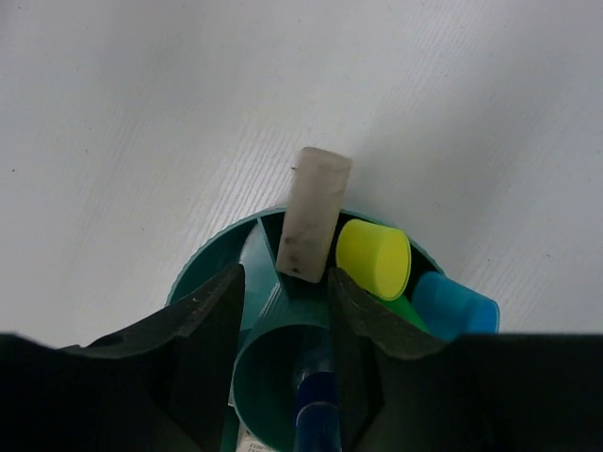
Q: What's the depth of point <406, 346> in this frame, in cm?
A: 7.1 cm
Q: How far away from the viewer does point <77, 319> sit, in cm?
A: 29.0 cm
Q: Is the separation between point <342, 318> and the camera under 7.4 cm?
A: no
